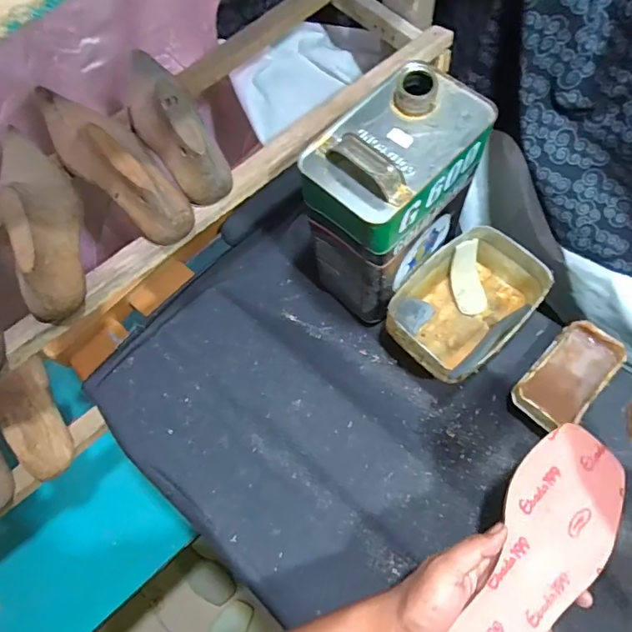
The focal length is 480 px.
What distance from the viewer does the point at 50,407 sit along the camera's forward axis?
1.944ft

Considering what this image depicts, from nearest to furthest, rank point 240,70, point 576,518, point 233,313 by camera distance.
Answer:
1. point 576,518
2. point 233,313
3. point 240,70

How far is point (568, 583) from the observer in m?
0.386

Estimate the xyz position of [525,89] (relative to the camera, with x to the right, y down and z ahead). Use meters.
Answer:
(0.250, -0.270, 0.577)

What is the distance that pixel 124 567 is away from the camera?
767 mm

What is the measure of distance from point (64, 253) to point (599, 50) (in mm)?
605

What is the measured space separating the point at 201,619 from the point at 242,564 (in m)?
0.950

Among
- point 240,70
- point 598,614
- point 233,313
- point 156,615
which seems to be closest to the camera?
point 598,614

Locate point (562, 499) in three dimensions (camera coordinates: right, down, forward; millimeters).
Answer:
(208, 155, 409)

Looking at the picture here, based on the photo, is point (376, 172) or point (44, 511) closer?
point (376, 172)

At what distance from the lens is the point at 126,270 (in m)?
0.472

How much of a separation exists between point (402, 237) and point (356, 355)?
22.2 cm

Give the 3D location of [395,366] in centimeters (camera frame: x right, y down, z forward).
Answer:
(10.2, 6.5, 62.2)

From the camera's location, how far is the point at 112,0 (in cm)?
81.4

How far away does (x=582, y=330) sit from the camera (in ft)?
1.842

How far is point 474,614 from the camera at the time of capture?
38.6cm

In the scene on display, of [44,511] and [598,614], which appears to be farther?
[44,511]

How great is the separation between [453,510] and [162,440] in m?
0.339

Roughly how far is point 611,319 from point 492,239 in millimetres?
297

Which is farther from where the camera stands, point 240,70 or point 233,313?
point 240,70

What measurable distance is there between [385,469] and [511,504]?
0.515 ft

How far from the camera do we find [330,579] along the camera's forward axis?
50.8 centimetres

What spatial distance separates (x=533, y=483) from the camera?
416 mm
